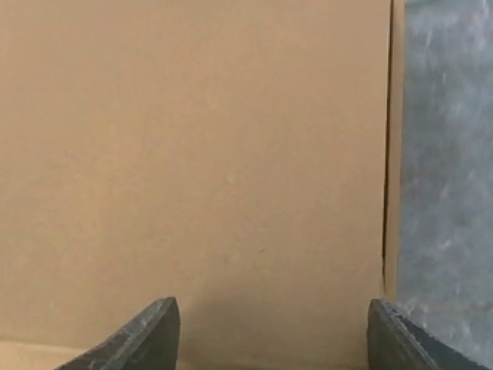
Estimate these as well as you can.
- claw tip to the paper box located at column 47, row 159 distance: 106 millimetres
